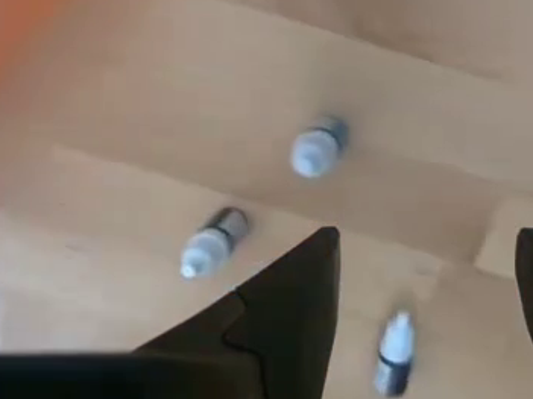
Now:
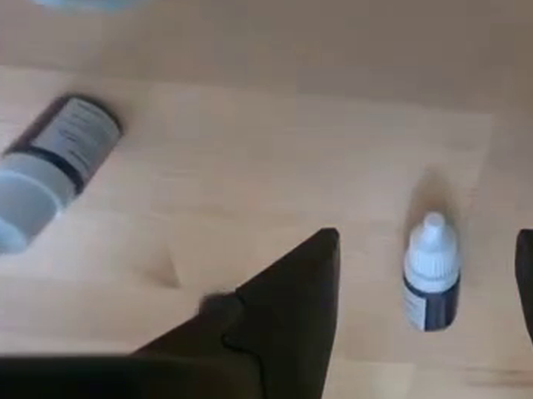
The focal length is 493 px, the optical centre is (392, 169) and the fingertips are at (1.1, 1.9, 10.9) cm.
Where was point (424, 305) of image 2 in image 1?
[388, 374]
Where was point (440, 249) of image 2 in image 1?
[405, 332]
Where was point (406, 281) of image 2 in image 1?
[380, 355]
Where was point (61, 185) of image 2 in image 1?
[227, 246]
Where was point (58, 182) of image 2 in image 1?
[227, 245]
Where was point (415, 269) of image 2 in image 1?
[387, 345]
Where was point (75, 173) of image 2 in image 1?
[232, 243]
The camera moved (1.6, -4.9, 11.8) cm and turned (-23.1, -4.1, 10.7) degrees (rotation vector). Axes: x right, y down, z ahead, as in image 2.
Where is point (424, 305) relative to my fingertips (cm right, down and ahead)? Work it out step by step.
Same point in image 1: (388, 374)
Lens distortion: small
Corrected for the turn = (388, 374) rotated by (23.1, 4.1, -10.7) degrees = (440, 160)
Parallax in y = 160 - 305 = -145 px
Pixels from centre = 160 - 169 = -9 px
Depth = (focal length · move down - pixels from centre · move ahead) / parallax = (493 · (-4.9) - (-9) · 11.8) / (-145) = (-2415.7 - (-106.2)) / (-145) = -2309.5 / (-145) = 15.9 cm
Right of the camera = (x - centre x) · depth / focal length = (424 - 392) · 15.9 / 493 = 1.0 cm
Down from the camera = (y - centre y) · depth / focal length = (305 - 169) · 15.9 / 493 = 4.4 cm
Offset = (right, down, depth) - fingertips = (1.0, 4.4, 15.9) - (1.1, 1.9, 10.9) = (-0.1, 2.5, 5.0) cm
If I closed now, would that point be between the fingertips? no
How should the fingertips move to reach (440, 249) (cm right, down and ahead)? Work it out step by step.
Same point in image 1: (405, 332)
Lens distortion: small
Corrected for the turn = (405, 332) rotated by (23.1, 4.1, -10.7) degrees = (450, 121)
Parallax in y = 121 - 249 = -128 px
Pixels from centre = 121 - 169 = -48 px
Depth = (focal length · move down - pixels from centre · move ahead) / parallax = (493 · (-4.9) - (-48) · 11.8) / (-128) = (-2415.7 - (-566.4)) / (-128) = -1849.3 / (-128) = 14.4 cm
Right of the camera = (x - centre x) · depth / focal length = (440 - 392) · 14.4 / 493 = 1.4 cm
Down from the camera = (y - centre y) · depth / focal length = (249 - 169) · 14.4 / 493 = 2.3 cm
Offset = (right, down, depth) - fingertips = (1.4, 2.3, 14.4) - (1.1, 1.9, 10.9) = (0.3, 0.4, 3.5) cm
If I closed now, would that point be between the fingertips? no
